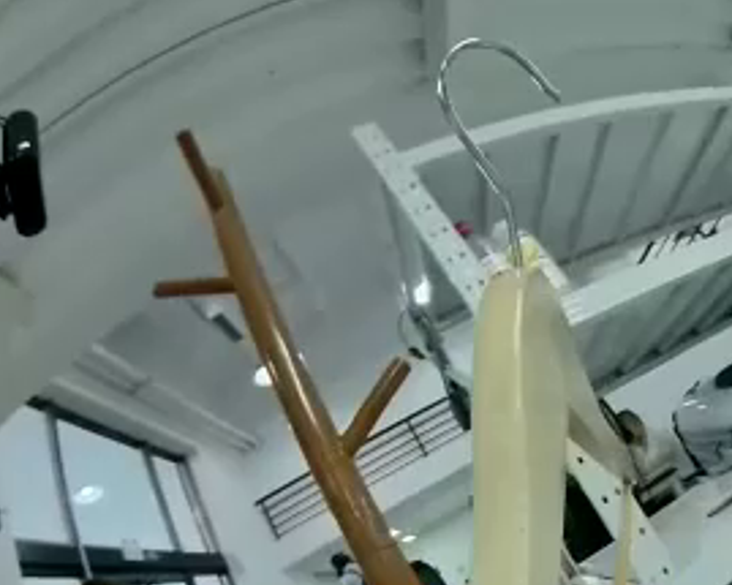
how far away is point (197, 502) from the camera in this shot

560 centimeters

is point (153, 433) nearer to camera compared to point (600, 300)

No

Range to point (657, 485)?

164 centimeters

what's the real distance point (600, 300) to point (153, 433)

606 centimeters

